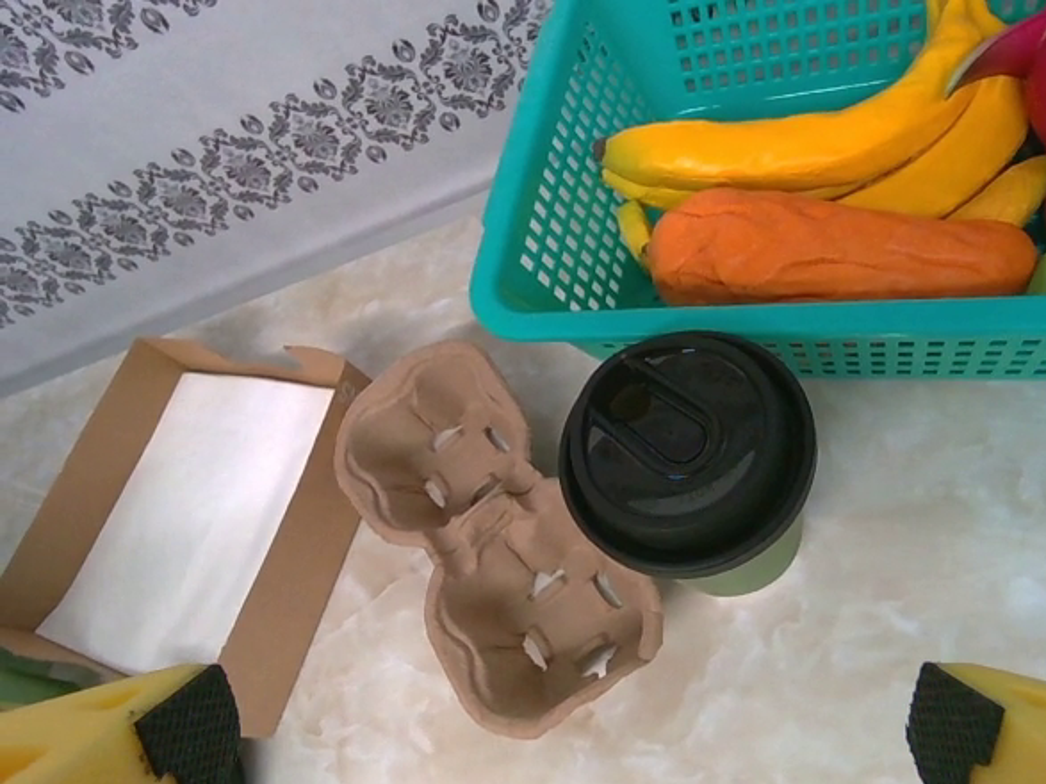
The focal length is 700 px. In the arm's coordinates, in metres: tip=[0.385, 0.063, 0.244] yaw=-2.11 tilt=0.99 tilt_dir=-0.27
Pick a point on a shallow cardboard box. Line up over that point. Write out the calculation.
Shallow cardboard box: pixel (262, 654)
Where the gripper would land: (791, 768)
Error right in the picture ≈ -0.256 m
Error up in the picture ≈ 0.058 m
Picture right, in the arm's axes = (cos(yaw), sin(yaw)) = (cos(-2.11), sin(-2.11)) = (-0.513, -0.858)
Picture up, in the arm's axes = (-sin(yaw), cos(yaw)) = (0.858, -0.513)
Move = error right * picture right + error up * picture up = -0.256 * (-0.513, -0.858) + 0.058 * (0.858, -0.513) = (0.181, 0.190) m
Goal = tip + move = (0.385, 0.063) + (0.181, 0.190) = (0.566, 0.253) m
Length of the move = sqrt(0.181^2 + 0.190^2) = 0.262 m
Lined up already (within 0.02 m)? 0.262 >= 0.02, so no
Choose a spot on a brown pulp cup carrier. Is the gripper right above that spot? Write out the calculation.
Brown pulp cup carrier: pixel (537, 619)
Where the gripper would land: (791, 768)
Error right in the picture ≈ -0.112 m
Error up in the picture ≈ 0.070 m
Picture right, in the arm's axes = (cos(yaw), sin(yaw)) = (cos(-2.11), sin(-2.11)) = (-0.513, -0.858)
Picture up, in the arm's axes = (-sin(yaw), cos(yaw)) = (0.858, -0.513)
Move = error right * picture right + error up * picture up = -0.112 * (-0.513, -0.858) + 0.070 * (0.858, -0.513) = (0.118, 0.060) m
Goal = tip + move = (0.385, 0.063) + (0.118, 0.060) = (0.503, 0.123) m
Length of the move = sqrt(0.118^2 + 0.060^2) = 0.132 m
Lined up (within 0.02 m)? 0.132 >= 0.02, so no
